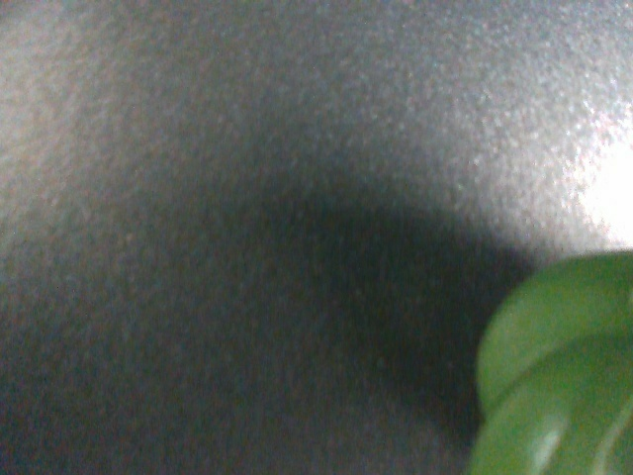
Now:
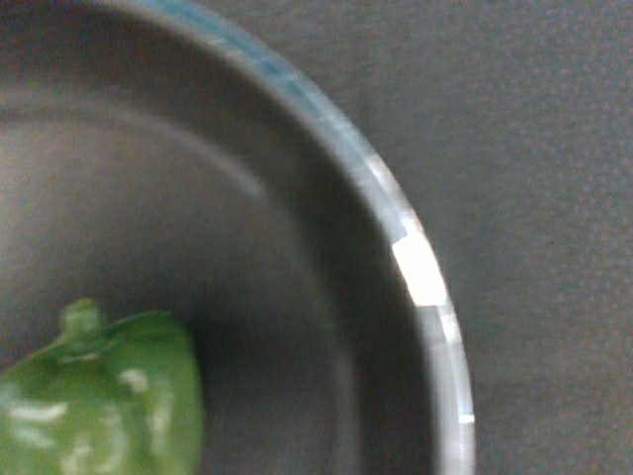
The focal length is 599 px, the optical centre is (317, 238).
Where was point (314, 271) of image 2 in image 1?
out of view
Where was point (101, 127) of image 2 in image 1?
out of view
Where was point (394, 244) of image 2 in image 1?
out of view
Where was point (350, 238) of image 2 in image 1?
out of view
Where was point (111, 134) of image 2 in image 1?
out of view
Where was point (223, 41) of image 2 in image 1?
out of view
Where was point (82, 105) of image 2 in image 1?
out of view
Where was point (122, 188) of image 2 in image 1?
out of view
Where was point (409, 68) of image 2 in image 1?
out of view
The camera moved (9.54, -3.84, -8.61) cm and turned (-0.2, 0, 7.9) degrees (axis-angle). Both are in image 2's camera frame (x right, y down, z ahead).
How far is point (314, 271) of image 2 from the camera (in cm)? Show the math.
In image 1: out of view, so can't triangulate
Estimated depth ≈ 17.3 cm
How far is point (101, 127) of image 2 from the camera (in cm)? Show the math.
In image 1: out of view, so can't triangulate
Estimated depth ≈ 17.6 cm
